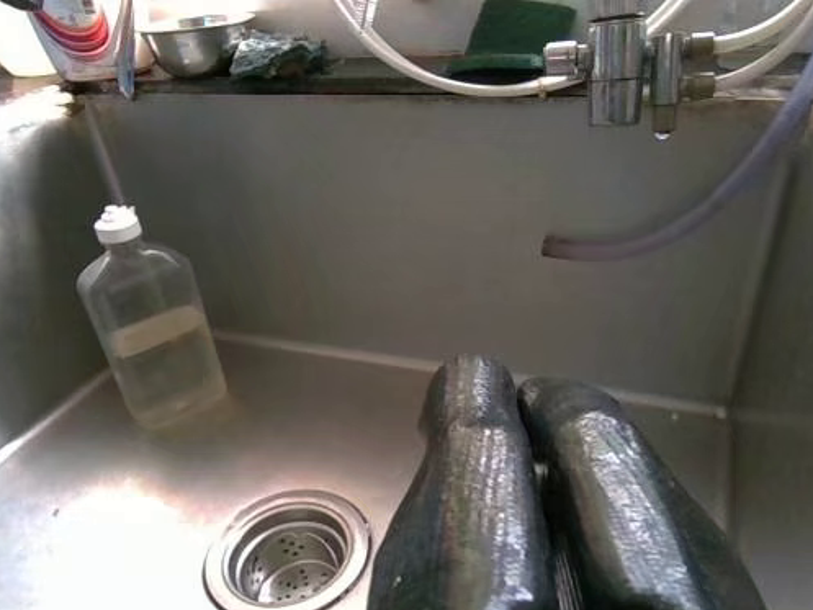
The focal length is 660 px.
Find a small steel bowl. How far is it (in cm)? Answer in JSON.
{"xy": [193, 48], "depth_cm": 48.0}
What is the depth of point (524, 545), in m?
0.059
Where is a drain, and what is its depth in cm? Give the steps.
Location: (291, 555)
Edges: (211, 595), (363, 519)
Size in pixels = sqrt((363 - 211)**2 + (595 - 519)**2) = 170 px
True size ~ 10.8 cm
Depth = focal length * true size / size in pixels = 660 * 10.8 / 170 = 41.9 cm
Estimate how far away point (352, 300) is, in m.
0.555
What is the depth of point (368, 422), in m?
0.529
